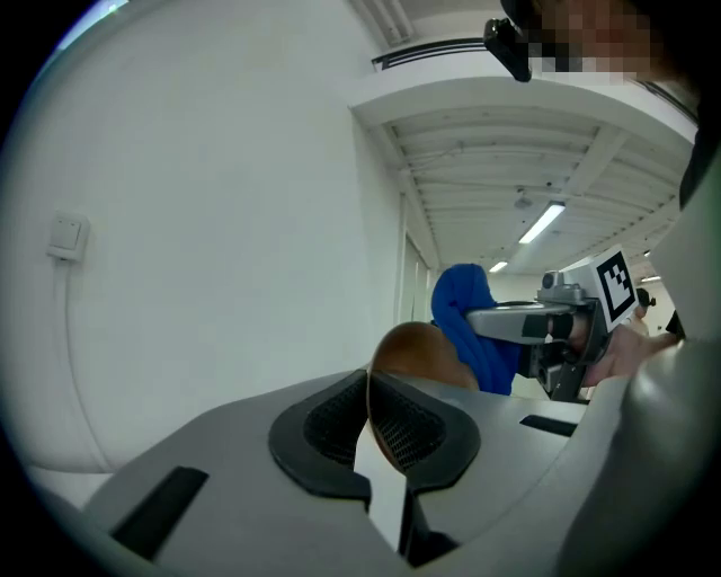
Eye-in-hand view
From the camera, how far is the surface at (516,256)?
3.44 m.
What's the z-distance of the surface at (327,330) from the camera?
0.79 m.
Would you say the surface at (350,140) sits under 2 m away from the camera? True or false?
True.
